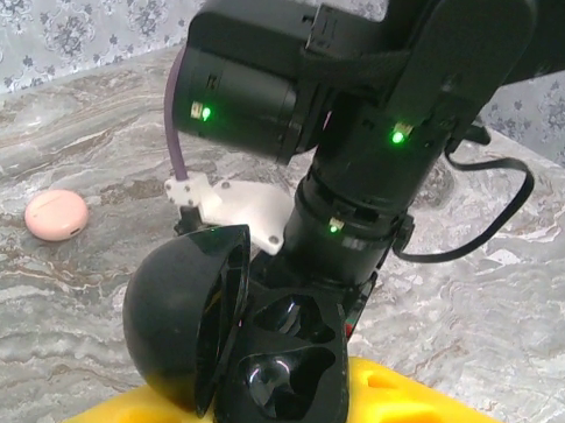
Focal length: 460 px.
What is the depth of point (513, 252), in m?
0.465
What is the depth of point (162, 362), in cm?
6.4
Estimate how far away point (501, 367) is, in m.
0.366
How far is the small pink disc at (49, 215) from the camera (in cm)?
36.4
